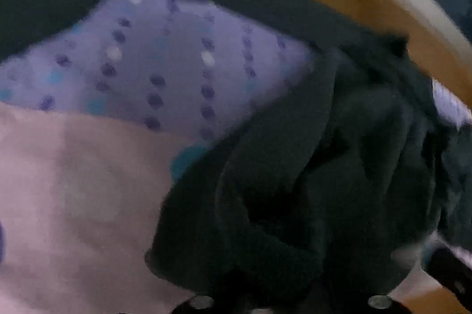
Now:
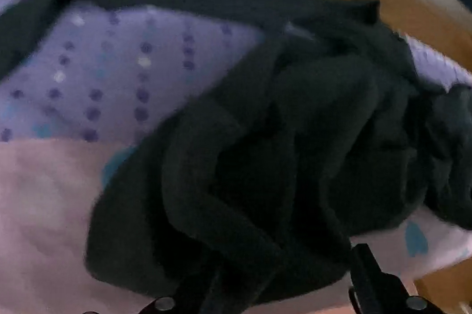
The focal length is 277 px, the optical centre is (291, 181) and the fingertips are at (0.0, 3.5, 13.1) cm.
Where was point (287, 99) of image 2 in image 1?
[345, 122]
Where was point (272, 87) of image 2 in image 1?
[334, 113]
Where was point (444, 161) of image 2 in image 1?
[454, 191]
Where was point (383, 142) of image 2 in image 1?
[409, 170]
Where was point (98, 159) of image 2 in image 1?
[165, 151]
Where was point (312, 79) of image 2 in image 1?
[365, 109]
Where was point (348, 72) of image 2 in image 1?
[388, 103]
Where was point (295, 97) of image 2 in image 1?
[350, 124]
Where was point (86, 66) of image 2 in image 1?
[144, 48]
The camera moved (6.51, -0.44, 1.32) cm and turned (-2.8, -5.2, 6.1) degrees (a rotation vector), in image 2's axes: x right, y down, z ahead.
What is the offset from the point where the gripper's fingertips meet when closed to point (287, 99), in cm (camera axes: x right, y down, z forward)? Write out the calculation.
Same point in image 1: (345, 122)
Lens distortion: small
Without the rotation = (345, 122) rotated by (2.8, 5.2, -6.1) degrees = (365, 99)
Shift in x = 365 - 287 = 78 px
Pixels from centre = 365 - 291 = 74 px
Depth = (focal length * move right - pixels from centre * move ahead) / shift = (277 * 6.51 - 74 * 1.32) / 78 = (1803.27 - 97.68) / 78 = 1705.59 / 78 = 21.9 cm
Right of the camera = (x - centre x) * depth / focal length = (287 - 291) * 21.9 / 277 = -0.3 cm
Down from the camera = (y - centre y) * depth / focal length = (99 - 181) * 21.9 / 277 = -6.5 cm
Offset = (right, down, depth) - fingertips = (-0.3, -6.5, 21.9) - (0.0, 3.5, 13.1) = (-0.3, -10.0, 8.8) cm
Is that point where the fingertips would close? no
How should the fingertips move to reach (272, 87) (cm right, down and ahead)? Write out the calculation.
Same point in image 1: (334, 113)
Lens distortion: small
Without the rotation = (334, 113) rotated by (2.8, 5.2, -6.1) degrees = (352, 91)
Shift in x = 352 - 272 = 80 px
Pixels from centre = 352 - 291 = 61 px
Depth = (focal length * move right - pixels from centre * move ahead) / shift = (277 * 6.51 - 61 * 1.32) / 80 = (1803.27 - 80.52) / 80 = 1722.75 / 80 = 21.5 cm
Right of the camera ~ -1.5 cm
Down from the camera ~ -7.6 cm
Offset = (right, down, depth) - fingertips = (-1.5, -7.6, 21.5) - (0.0, 3.5, 13.1) = (-1.5, -11.1, 8.4) cm
Is that point where the fingertips would close? no
